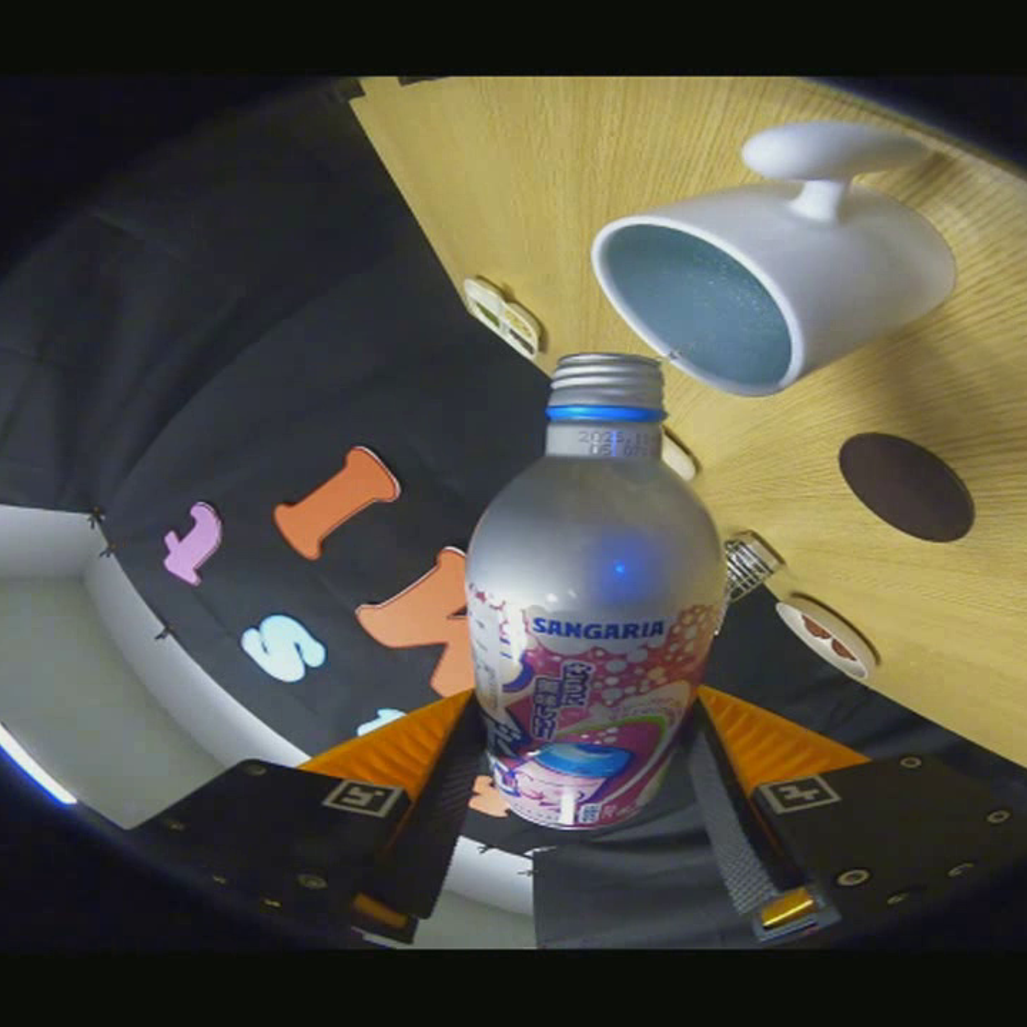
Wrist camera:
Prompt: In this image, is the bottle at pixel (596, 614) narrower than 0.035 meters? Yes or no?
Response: no

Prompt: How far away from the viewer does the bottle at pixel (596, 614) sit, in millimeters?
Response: 91 millimeters or so.

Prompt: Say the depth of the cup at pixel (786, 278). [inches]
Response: It's roughly 3.0 inches from the lens.

